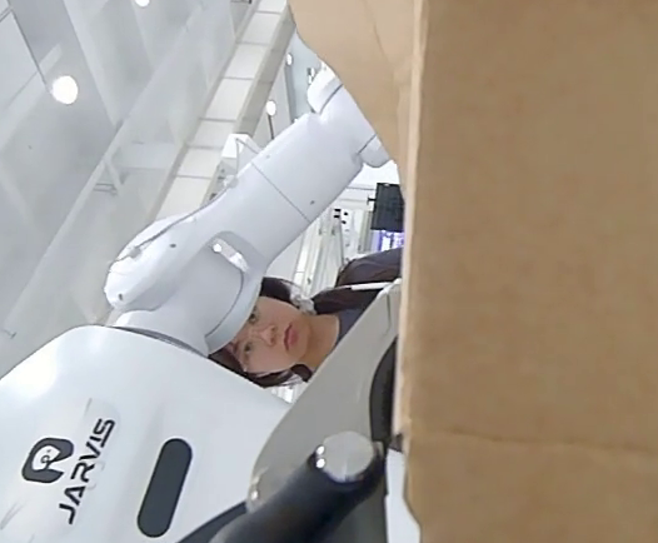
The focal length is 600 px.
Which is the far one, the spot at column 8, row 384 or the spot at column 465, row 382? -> The spot at column 8, row 384
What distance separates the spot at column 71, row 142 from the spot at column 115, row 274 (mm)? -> Roughly 5767 mm
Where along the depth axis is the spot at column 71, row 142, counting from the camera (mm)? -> Roughly 5869 mm
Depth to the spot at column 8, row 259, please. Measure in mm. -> Roughly 5206 mm
